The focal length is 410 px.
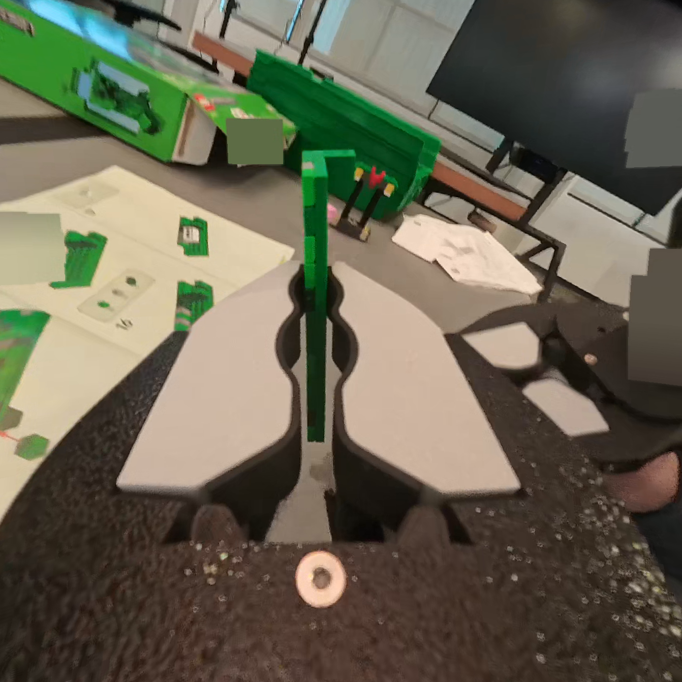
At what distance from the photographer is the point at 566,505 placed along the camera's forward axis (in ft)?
0.221

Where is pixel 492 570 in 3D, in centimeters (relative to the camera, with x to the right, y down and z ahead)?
(1.8, 2.8, 5.6)

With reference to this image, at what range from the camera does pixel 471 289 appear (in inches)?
21.63

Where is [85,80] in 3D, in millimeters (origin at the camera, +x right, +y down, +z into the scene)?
(-257, -263, 364)

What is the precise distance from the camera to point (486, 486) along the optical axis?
0.226 feet

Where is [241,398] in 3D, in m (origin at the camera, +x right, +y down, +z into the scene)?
(-0.020, 0.010, 0.079)

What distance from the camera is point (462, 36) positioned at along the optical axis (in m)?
2.286

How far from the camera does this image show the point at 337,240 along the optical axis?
0.461 meters

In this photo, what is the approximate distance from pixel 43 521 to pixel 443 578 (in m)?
0.055

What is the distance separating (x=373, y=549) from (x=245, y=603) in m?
0.017

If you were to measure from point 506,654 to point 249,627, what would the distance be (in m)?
0.028

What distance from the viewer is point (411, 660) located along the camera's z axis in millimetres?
48

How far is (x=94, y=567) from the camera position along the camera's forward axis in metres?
0.056

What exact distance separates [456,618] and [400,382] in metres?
0.041

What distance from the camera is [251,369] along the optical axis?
85 mm

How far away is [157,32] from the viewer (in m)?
3.130
